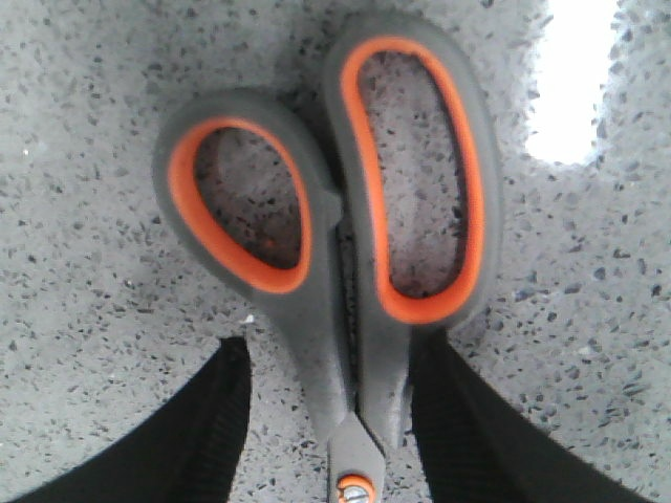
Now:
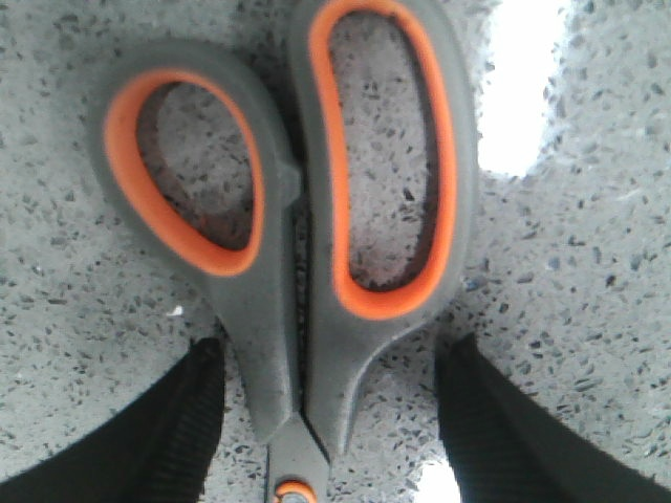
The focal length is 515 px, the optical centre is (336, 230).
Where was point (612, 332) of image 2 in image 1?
[659, 339]
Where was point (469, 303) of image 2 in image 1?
[518, 312]
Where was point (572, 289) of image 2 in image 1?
[619, 299]
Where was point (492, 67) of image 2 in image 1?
[536, 94]
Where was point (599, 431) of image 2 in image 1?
[648, 433]
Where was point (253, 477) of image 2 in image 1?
[318, 470]
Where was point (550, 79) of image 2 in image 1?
[591, 104]
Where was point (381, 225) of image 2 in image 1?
[432, 241]
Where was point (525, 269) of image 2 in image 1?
[572, 280]
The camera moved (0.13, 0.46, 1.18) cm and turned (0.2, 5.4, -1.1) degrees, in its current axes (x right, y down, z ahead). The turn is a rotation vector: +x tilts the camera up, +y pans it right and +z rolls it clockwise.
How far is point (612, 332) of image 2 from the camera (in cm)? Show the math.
Match in image 1: (659, 339)
Lens distortion: small
Without the rotation = (659, 339) rotated by (-0.2, -5.4, 1.1) degrees = (593, 341)
Shift in x = 593 − 612 = -19 px
Pixels from centre = 593 − 336 = 257 px
Depth = (focal length × move right − pixels from centre × move ahead) ÷ shift = (515 × 0.13 − 257 × 1.18) ÷ (-19) = (66.95 − 303.26) ÷ (-19) = -236.31 ÷ (-19) = 12.4 cm
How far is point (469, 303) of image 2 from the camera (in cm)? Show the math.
Match in image 1: (518, 312)
Lens distortion: small
Without the rotation = (518, 312) rotated by (-0.2, -5.4, 1.1) degrees = (464, 314)
Shift in y = 314 − 303 = 11 px
Pixels from centre = 314 − 230 = 84 px
Depth = (focal length × move down − pixels from centre × move ahead) ÷ shift = (515 × 0.46 − 84 × 1.18) ÷ 11 = (236.9 − 99.12) ÷ 11 = 137.78 ÷ 11 = 12.5 cm
